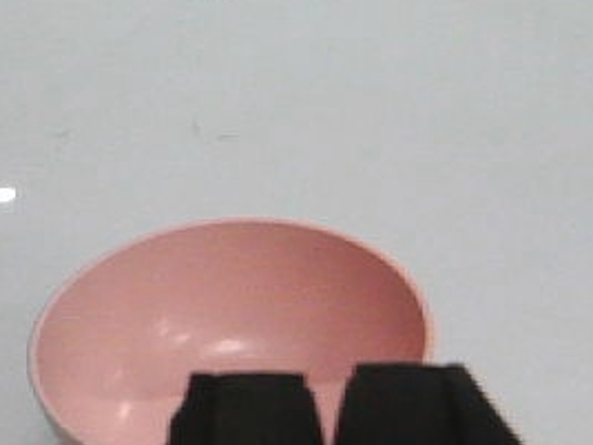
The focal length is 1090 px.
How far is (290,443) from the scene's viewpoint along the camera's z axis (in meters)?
0.103

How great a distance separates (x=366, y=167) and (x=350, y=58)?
13.7 cm

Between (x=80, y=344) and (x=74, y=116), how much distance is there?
26.6 cm

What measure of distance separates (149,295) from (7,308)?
0.094 m

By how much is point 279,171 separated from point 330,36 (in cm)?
17.8

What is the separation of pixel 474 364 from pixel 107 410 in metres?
0.149

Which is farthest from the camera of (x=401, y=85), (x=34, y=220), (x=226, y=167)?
(x=401, y=85)

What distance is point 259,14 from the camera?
75.5 cm

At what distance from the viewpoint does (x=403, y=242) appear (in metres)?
0.517

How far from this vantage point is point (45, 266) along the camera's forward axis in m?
0.502

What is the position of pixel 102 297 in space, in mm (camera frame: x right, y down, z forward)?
(-71, 27, 403)

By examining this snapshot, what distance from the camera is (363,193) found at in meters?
0.554

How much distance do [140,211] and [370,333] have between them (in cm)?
17.5

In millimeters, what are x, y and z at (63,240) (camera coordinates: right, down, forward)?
(-111, 8, 522)

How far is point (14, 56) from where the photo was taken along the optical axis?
700 millimetres

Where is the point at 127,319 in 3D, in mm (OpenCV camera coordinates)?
(-63, 36, 406)

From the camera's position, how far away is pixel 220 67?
68.3cm

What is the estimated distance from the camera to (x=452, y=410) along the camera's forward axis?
0.110 metres

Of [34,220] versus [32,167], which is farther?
[32,167]

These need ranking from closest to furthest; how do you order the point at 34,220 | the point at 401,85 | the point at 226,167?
the point at 34,220
the point at 226,167
the point at 401,85

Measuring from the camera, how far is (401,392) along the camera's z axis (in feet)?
0.373
